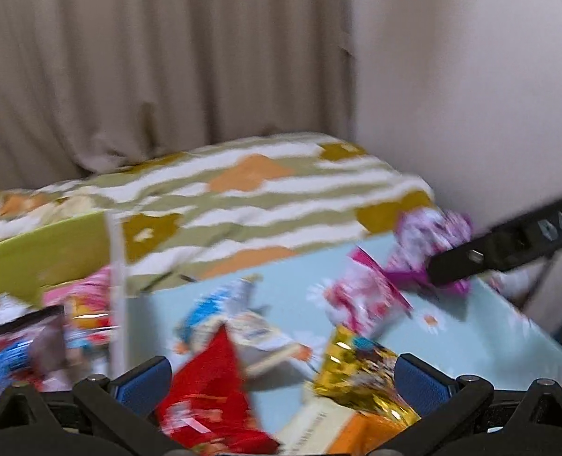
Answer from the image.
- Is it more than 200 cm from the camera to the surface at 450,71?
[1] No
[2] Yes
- [1] No
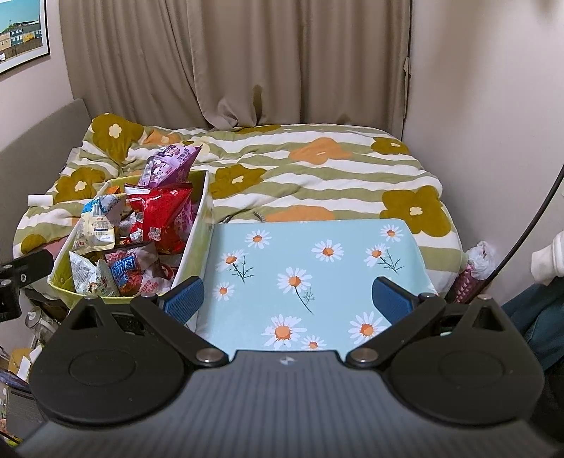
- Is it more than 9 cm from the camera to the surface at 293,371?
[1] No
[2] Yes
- [1] No
